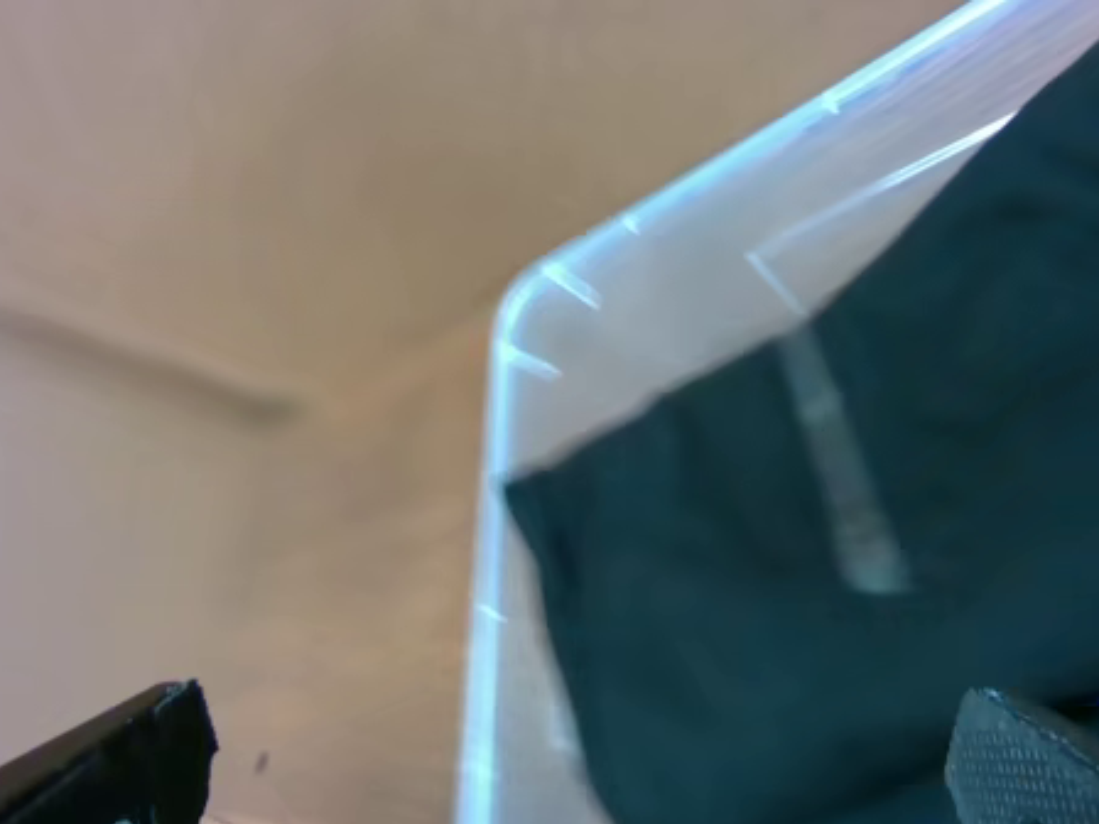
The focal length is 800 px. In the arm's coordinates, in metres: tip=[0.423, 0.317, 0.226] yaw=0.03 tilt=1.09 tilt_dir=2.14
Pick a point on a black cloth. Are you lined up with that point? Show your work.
Black cloth: at (1095, 351)
Going straight down, the gripper lands at: (976, 766)
Offset right in the picture ≈ 0.043 m
Offset up in the picture ≈ 0.092 m
Picture right, in the arm's axes = (cos(yaw), sin(yaw)) = (cos(0.03), sin(0.03)) = (1.000, 0.030)
Picture up, in the arm's axes = (-sin(yaw), cos(yaw)) = (-0.030, 1.000)
Move = offset right × picture right + offset up × picture up = 0.043 × (1.000, 0.030) + 0.092 × (-0.030, 1.000) = (0.040, 0.093) m
Target = tip + move = (0.423, 0.317) + (0.040, 0.093) = (0.463, 0.410) m
Length of the move = √(0.040² + 0.093²) = 0.101 m
Lined up (within 0.02 m)? 0.101 ≥ 0.02, so no
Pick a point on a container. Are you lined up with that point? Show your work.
Container: at (697, 270)
Going straight down, the gripper lands at: (976, 766)
Offset right in the picture ≈ -0.074 m
Offset up in the picture ≈ 0.178 m
Picture right, in the arm's axes = (cos(yaw), sin(yaw)) = (cos(0.03), sin(0.03)) = (1.000, 0.030)
Picture up, in the arm's axes = (-sin(yaw), cos(yaw)) = (-0.030, 1.000)
Move = offset right × picture right + offset up × picture up = -0.074 × (1.000, 0.030) + 0.178 × (-0.030, 1.000) = (-0.079, 0.176) m
Target = tip + move = (0.423, 0.317) + (-0.079, 0.176) = (0.344, 0.493) m
Length of the move = √((-0.079)² + 0.176²) = 0.193 m
Lined up (within 0.02 m)? 0.193 ≥ 0.02, so no
